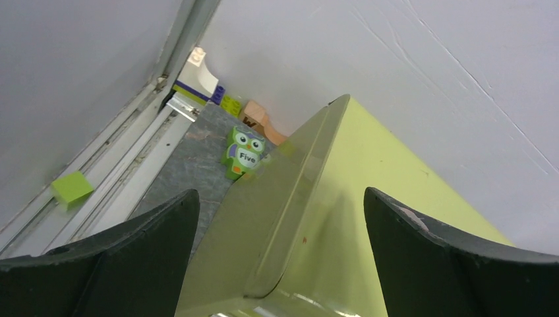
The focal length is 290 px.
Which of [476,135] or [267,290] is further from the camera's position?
[476,135]

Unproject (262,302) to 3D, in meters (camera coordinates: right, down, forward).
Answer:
(-0.009, 0.058, 0.114)

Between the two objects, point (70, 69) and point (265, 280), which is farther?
point (70, 69)

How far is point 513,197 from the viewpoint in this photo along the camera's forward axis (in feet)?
1.449

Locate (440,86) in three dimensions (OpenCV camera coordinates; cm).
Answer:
(18.8, -8.8, 34.1)

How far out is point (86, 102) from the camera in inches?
9.64

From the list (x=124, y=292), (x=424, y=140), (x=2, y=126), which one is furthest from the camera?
(x=424, y=140)

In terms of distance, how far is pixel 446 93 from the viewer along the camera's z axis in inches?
13.63

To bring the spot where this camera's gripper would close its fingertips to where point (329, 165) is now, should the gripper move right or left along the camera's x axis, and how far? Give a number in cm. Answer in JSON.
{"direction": "right", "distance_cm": 2.6}

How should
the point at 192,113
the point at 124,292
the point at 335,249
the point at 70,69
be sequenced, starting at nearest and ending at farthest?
the point at 124,292 < the point at 335,249 < the point at 70,69 < the point at 192,113

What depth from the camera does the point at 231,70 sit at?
1.295 feet

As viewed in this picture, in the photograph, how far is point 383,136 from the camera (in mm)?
196

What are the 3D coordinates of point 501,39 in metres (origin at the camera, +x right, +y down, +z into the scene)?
(0.224, -0.124, 0.291)

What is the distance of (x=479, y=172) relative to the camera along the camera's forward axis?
0.422 m

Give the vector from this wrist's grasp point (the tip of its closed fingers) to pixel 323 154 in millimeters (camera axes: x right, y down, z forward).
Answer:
(24, -21, 12)

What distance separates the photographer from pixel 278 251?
12.7 cm

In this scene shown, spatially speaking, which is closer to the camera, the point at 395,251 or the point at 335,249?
the point at 395,251

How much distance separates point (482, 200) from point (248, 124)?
0.397 meters

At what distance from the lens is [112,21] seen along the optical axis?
0.660ft

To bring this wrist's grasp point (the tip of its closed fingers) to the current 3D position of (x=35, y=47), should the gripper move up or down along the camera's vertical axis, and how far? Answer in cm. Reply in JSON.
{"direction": "up", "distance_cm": 7.7}

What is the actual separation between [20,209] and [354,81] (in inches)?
14.65

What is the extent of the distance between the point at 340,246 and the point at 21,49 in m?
0.183

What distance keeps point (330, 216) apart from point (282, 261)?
0.116 ft

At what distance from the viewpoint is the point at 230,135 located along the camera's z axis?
371 millimetres

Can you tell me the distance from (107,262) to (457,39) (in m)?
0.359

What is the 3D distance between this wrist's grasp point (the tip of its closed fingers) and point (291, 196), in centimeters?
0.9

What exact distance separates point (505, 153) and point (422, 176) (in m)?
0.277
